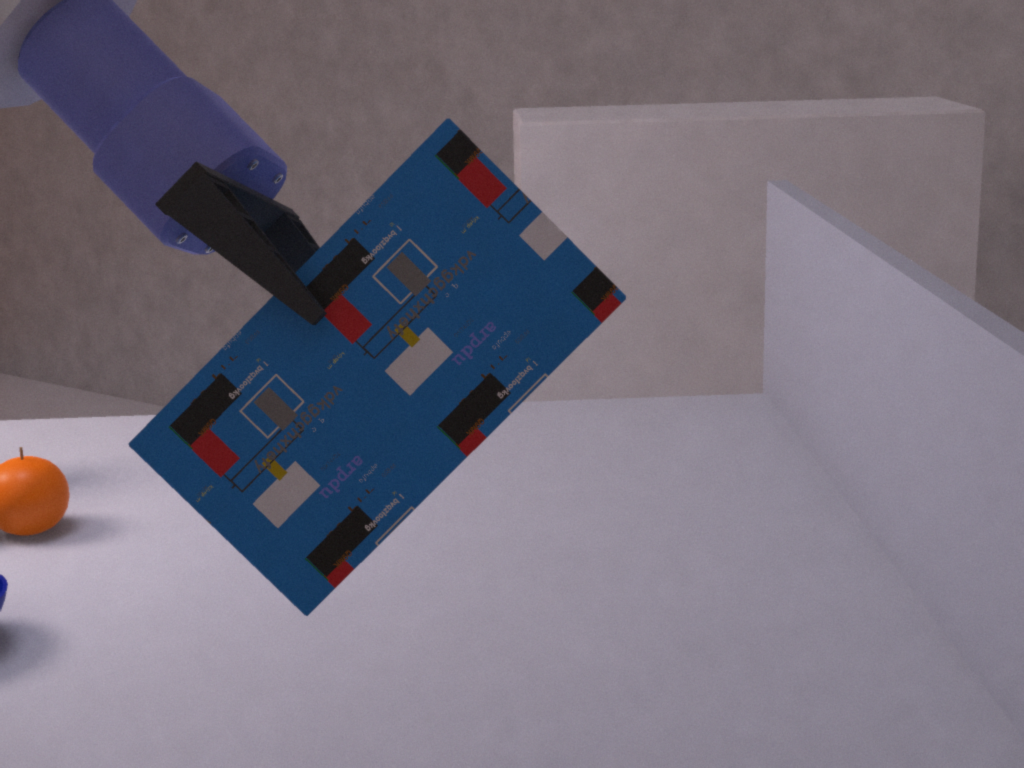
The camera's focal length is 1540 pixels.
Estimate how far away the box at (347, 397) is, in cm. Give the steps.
Real span ≈ 17.0 cm
Endpoints: (216, 529), (537, 208)
Apparent span = √((537 - 216)² + (529 - 208)²) = 454 px
Depth = focal length × real span / apparent span = 1540 × 17.0 / 454 = 57.7 cm
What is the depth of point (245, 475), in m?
0.58
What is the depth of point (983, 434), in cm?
95.6
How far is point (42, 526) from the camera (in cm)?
125.0
